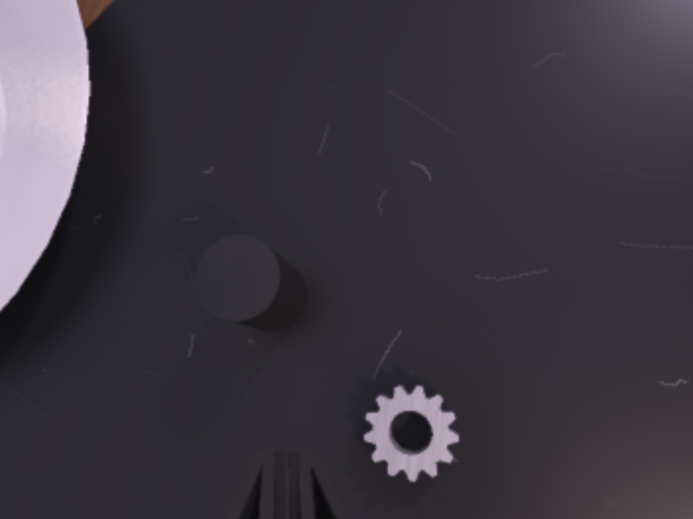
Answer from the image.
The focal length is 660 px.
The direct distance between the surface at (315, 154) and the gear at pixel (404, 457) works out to 11 centimetres.
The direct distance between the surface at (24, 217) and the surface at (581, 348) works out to 20 centimetres.
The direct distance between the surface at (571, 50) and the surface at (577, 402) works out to 12 centimetres.
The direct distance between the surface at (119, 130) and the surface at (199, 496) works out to 14 centimetres.
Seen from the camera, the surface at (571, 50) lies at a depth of 23 centimetres.
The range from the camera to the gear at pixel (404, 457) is 20 centimetres.
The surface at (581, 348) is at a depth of 22 centimetres.
